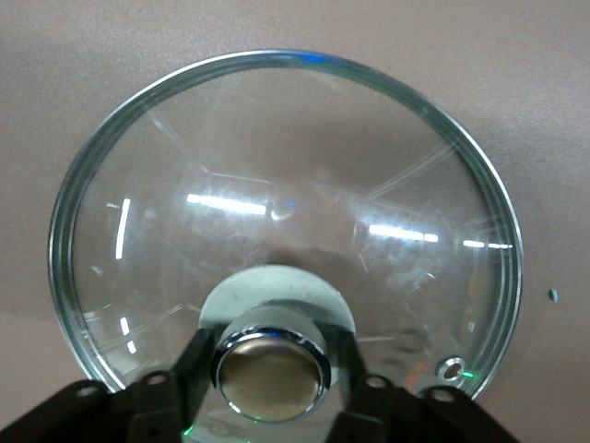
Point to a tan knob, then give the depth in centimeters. [273, 374], 13.3 cm
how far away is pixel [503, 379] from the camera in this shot 20.5 cm
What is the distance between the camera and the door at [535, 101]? not in this picture
